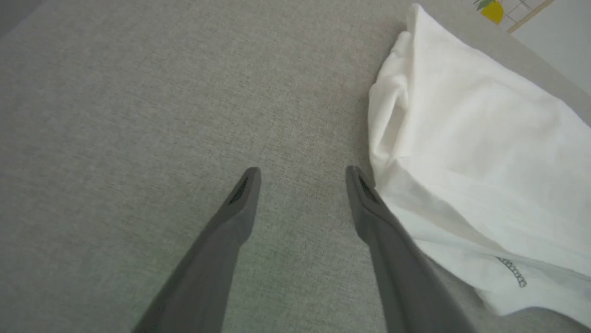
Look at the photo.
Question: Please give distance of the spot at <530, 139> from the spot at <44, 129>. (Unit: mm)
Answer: 371 millimetres.

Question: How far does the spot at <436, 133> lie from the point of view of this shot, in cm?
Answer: 17.7 centimetres.

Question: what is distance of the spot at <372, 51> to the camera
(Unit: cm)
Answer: 21.7 centimetres.

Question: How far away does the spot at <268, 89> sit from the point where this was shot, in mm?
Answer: 174 millimetres.

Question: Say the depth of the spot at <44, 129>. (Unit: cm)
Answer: 12.6 centimetres.

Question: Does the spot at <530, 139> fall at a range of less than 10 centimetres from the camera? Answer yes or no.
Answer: No.

